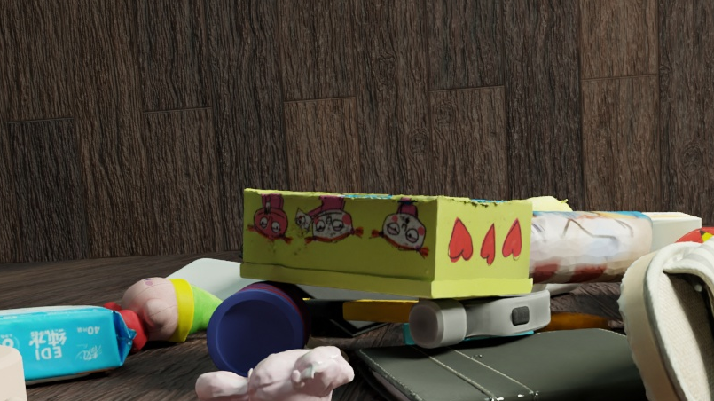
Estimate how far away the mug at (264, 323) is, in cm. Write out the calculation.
Endpoints: (208, 350), (305, 302)
Real span ≈ 8.7 cm
Span in pixels = sqrt((305 - 208)^2 + (350 - 302)^2) = 108 px
Focal length ≈ 810 px
Depth = focal length * real span / span in pixels = 810 * 8.7 / 108 = 65.2 cm
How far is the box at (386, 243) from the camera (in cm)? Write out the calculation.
Endpoints: (242, 241), (529, 250)
Real span ≈ 22.8 cm
Span in pixels = sqrt((529 - 242)^2 + (250 - 241)^2) = 287 px
Depth = focal length * real span / span in pixels = 810 * 22.8 / 287 = 64.3 cm
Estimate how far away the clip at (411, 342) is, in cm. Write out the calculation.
Endpoints: (401, 333), (534, 333)
Real span ≈ 12.8 cm
Span in pixels = 534 - 401 = 133 px
Depth = focal length * real span / span in pixels = 810 * 12.8 / 133 = 78.0 cm
